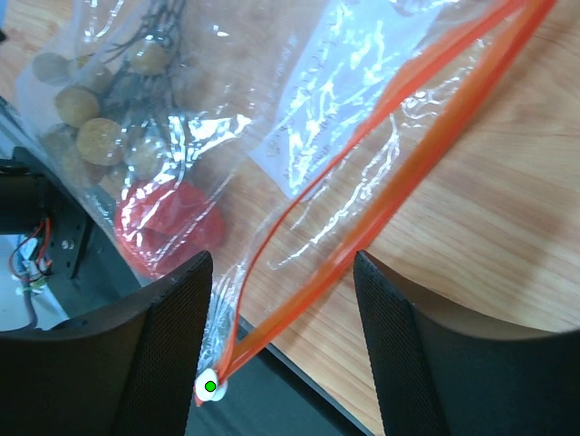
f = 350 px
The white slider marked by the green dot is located 0.084m from the end effector's fingertips.
